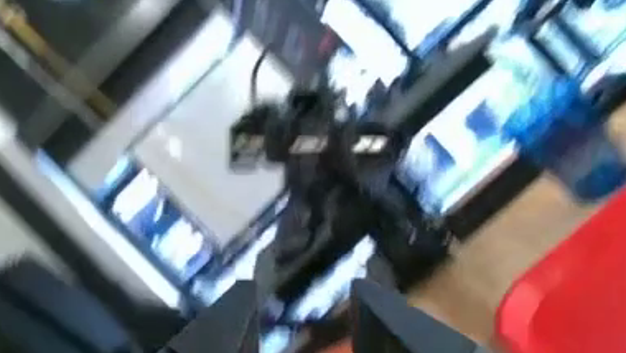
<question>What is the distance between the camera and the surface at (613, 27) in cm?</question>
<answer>343.0</answer>
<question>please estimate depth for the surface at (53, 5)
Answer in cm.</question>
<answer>330.9</answer>
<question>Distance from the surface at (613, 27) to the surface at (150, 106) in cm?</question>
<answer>289.0</answer>
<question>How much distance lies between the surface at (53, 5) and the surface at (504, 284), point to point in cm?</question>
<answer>351.4</answer>
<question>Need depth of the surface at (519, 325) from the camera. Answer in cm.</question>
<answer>48.5</answer>
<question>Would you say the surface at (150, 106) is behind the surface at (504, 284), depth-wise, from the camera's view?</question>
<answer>yes</answer>
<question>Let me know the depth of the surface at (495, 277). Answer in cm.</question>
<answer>61.5</answer>
